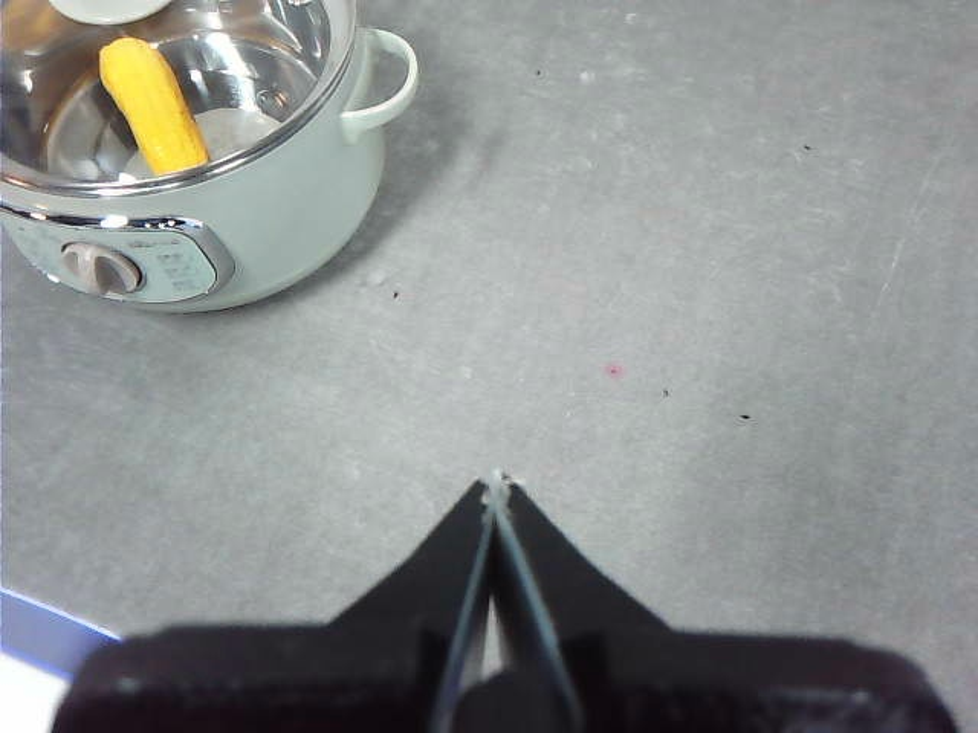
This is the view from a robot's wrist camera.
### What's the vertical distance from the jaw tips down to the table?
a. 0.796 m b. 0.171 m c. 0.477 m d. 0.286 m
d

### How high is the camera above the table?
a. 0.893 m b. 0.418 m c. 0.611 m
b

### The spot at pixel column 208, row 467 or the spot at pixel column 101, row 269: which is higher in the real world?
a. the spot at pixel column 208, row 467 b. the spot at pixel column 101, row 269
b

